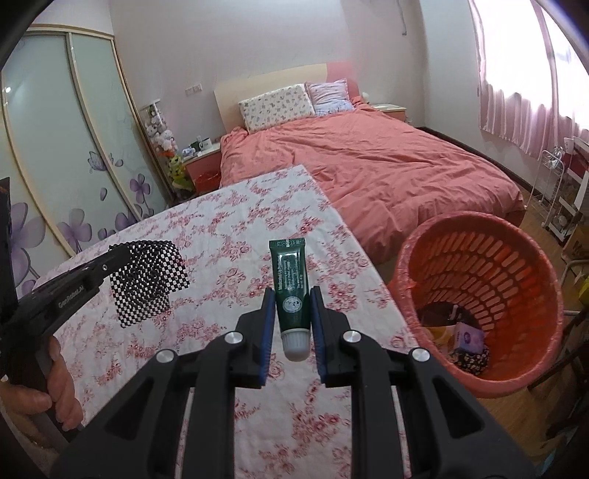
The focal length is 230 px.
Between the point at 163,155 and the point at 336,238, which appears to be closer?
the point at 336,238

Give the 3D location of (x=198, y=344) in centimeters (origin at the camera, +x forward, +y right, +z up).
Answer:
(21.6, -10.4, -11.4)

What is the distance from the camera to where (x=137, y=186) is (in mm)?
1681

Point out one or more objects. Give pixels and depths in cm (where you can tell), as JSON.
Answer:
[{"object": "orange slotted trash basket", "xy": [490, 265]}, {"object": "dark green tube", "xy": [291, 284], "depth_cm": 12.4}, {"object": "coral duvet", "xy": [368, 162], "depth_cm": 102.5}]

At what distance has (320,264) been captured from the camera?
270mm

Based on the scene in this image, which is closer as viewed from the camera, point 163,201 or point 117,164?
point 117,164

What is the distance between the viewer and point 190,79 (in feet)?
5.54

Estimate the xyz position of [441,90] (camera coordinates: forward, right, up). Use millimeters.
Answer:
(1884, 1847, 1869)

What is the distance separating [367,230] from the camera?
0.67 meters

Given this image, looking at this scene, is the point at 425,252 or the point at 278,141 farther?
the point at 278,141

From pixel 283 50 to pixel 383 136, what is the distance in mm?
1505

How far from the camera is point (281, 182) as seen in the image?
45.1cm

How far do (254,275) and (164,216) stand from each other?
0.34 m

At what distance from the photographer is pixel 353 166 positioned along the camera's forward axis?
101.0 centimetres

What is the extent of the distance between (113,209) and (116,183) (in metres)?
0.24

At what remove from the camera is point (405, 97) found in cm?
223.7

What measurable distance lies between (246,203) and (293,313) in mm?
336

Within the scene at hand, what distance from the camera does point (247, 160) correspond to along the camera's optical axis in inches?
53.65
